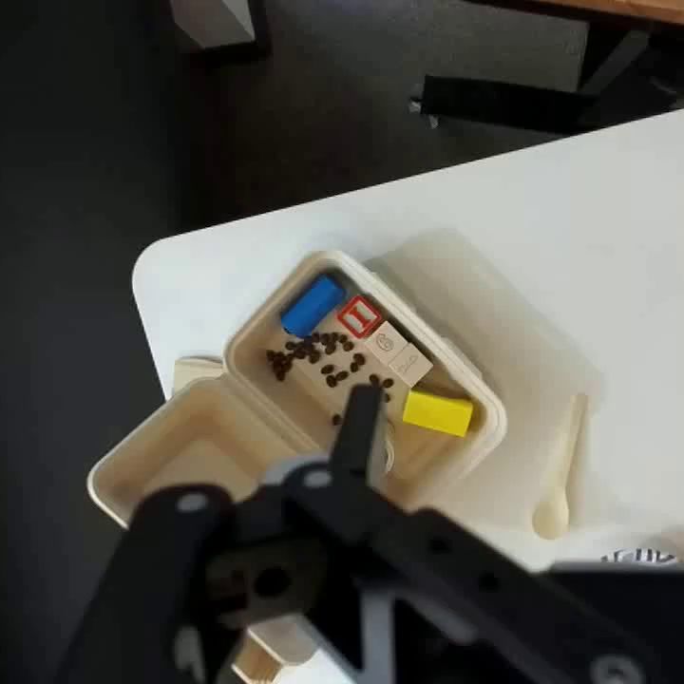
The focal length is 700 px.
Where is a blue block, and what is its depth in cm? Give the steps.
Location: (321, 297)
Opposite edges: (288, 332), (335, 283)
Size in the image = sqrt((335 - 288)^2 + (332 - 283)^2) = 68 px
True size ≈ 6.2 cm
Distance from the camera = focal length * true size / size in the image = 700 * 6.2 / 68 = 63.8 cm
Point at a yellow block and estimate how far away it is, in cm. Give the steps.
Location: (435, 411)
Opposite edges: (406, 404), (470, 419)
Size in the image = sqrt((470 - 406)^2 + (419 - 404)^2) = 66 px
True size ≈ 6.0 cm
Distance from the camera = focal length * true size / size in the image = 700 * 6.0 / 66 = 63.6 cm
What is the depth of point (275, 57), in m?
1.36
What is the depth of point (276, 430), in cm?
63.3
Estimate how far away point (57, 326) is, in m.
0.92
